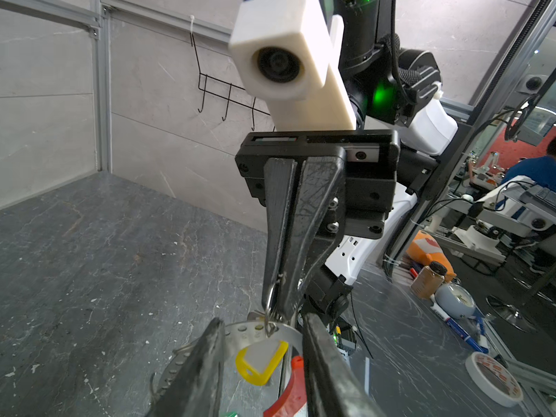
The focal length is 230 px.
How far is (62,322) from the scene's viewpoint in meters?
0.375

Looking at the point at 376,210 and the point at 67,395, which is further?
the point at 67,395

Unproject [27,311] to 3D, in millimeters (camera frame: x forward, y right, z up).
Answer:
(368, -415, -159)

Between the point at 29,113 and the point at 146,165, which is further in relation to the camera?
the point at 146,165

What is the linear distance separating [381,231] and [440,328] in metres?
0.656

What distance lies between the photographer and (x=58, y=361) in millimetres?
335

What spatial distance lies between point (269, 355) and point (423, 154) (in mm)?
396

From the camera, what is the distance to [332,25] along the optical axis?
10.5cm

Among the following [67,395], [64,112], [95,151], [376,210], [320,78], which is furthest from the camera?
[95,151]

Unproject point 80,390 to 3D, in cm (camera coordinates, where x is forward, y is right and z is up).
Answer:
(31.9, -27.6, -23.6)

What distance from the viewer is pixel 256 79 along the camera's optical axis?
9.5cm

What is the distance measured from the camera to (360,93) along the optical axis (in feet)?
0.697

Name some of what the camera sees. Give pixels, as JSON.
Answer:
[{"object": "keyring", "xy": [248, 330]}, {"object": "yellow-headed key", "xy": [261, 362]}, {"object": "red curved segment", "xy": [292, 390]}]

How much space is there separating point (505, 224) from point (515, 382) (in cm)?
33.8

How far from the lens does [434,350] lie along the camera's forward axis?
58.2 cm

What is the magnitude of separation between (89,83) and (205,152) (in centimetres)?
38.5

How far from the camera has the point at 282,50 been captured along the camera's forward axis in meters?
0.083

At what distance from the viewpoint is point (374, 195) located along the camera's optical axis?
15.3 cm
